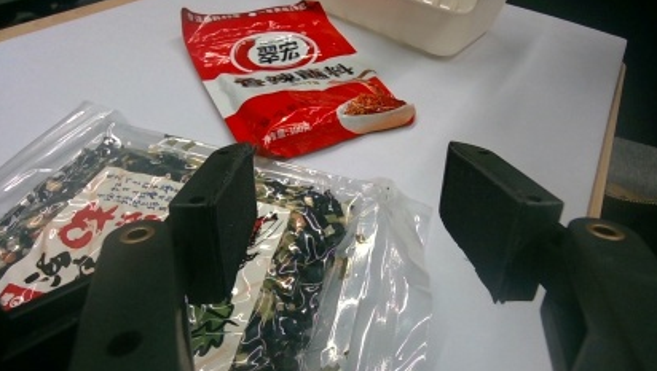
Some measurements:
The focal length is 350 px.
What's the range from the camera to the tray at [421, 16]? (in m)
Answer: Roughly 0.336 meters.
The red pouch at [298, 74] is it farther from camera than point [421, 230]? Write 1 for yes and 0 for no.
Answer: 1
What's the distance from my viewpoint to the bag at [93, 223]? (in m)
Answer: About 0.184 meters from the camera.
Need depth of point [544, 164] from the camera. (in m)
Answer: 0.266 meters, roughly.
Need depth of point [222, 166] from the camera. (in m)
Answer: I'd say 0.092 meters.
